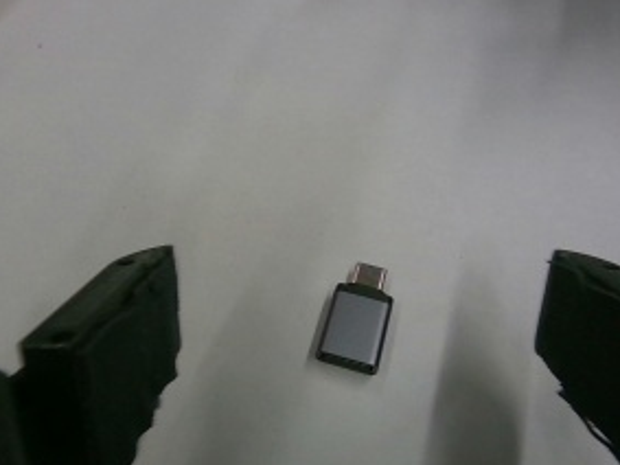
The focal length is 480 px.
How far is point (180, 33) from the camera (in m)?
0.17
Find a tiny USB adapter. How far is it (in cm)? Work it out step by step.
Location: (362, 305)
Edge pixels: (329, 308), (386, 324)
Size in pixels = sqrt((386 - 329)^2 + (324 - 308)^2) = 59 px
True size ≈ 1.4 cm
Distance = focal length * true size / size in pixels = 480 * 1.4 / 59 = 11.4 cm
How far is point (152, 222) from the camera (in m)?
0.13
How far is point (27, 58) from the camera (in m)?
0.16
